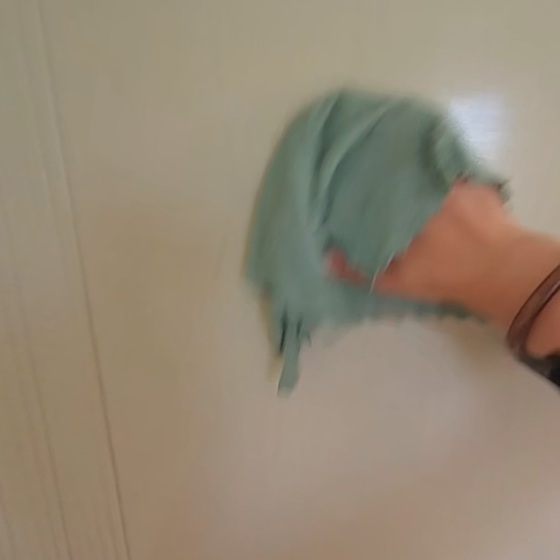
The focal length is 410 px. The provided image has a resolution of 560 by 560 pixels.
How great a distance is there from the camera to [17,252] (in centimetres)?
30.4

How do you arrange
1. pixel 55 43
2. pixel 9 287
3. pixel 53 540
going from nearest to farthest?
pixel 55 43, pixel 9 287, pixel 53 540

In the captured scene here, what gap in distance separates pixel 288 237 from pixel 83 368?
196 millimetres

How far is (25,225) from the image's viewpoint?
0.978ft

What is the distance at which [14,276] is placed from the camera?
12.20 inches

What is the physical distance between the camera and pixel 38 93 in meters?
0.276

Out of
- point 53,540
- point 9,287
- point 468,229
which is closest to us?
point 468,229

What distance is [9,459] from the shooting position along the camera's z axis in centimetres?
34.1

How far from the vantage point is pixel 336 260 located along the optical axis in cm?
26.5

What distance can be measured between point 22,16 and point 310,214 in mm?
227

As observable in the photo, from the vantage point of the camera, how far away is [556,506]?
12.63 inches

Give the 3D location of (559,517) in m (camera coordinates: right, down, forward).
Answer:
(0.220, 0.187, 0.324)

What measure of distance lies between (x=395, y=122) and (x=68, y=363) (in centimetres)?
29.3

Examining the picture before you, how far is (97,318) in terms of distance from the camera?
1.030ft

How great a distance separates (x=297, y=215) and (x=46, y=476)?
30.6 cm

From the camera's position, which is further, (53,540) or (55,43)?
(53,540)

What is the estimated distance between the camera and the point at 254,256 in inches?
10.61

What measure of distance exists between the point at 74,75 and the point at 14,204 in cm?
9.9

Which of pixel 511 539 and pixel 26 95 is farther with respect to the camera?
pixel 511 539

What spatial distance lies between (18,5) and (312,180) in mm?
222

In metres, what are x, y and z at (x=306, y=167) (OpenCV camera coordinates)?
(0.016, -0.068, 0.249)

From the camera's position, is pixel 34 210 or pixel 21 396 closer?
pixel 34 210

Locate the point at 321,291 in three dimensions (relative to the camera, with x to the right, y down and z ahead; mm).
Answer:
(27, 8, 270)
